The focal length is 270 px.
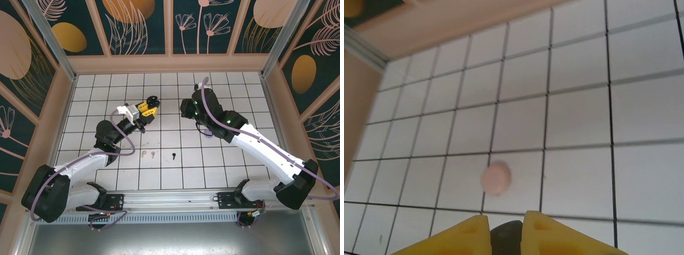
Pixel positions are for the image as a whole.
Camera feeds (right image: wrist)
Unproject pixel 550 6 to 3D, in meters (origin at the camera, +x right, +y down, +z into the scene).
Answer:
(0.072, -0.243, 0.549)

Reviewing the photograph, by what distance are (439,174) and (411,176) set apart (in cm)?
7.7

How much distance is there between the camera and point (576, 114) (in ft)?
1.389

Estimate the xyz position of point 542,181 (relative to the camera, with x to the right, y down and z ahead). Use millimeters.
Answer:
(42, 81, 403)

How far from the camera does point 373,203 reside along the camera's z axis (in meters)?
0.553

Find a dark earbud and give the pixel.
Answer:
(506, 254)

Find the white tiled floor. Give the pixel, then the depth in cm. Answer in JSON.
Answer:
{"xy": [637, 107], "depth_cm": 38.5}

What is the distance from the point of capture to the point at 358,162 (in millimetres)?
638

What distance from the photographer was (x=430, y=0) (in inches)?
23.61

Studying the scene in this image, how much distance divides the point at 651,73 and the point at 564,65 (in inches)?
5.37

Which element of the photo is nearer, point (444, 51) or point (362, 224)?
point (362, 224)

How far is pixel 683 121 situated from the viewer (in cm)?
35.0

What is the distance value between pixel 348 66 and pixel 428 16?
28.8 centimetres

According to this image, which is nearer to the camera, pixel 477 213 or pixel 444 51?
pixel 477 213

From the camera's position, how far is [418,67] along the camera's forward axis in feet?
2.242

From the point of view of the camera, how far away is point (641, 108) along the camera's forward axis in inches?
15.01

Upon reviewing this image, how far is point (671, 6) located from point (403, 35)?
2.030ft

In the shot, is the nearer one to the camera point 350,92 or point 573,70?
point 573,70

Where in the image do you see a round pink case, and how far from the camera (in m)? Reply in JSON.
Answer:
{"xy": [496, 177], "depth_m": 0.424}

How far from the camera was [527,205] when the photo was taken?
0.398 metres
